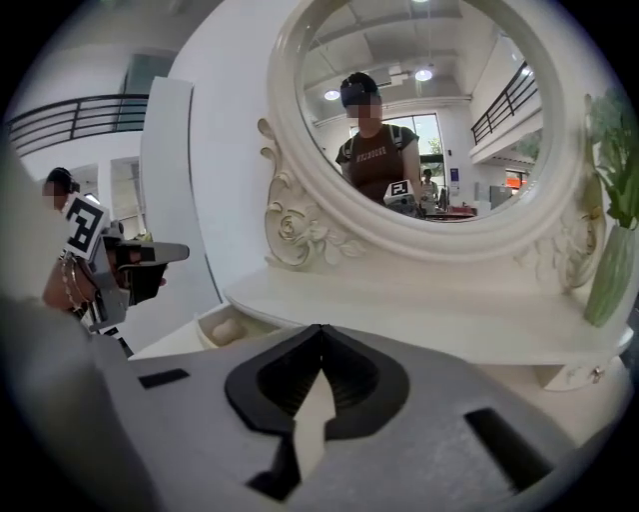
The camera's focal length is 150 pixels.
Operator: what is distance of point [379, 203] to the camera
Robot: The range from the camera to point [379, 203] is 19.1 cm.
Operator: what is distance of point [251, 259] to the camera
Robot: The range from the camera to point [251, 259] is 48.3 cm.
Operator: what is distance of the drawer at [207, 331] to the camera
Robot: The range from the camera to the drawer at [207, 331] is 21.0 cm.
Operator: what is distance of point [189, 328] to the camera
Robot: The range from the camera to point [189, 328] is 26.7 cm.
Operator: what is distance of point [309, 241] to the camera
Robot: The range from the camera to point [309, 241] is 27.1 cm.
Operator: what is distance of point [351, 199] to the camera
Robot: The range from the camera to point [351, 199] is 20.0 cm.
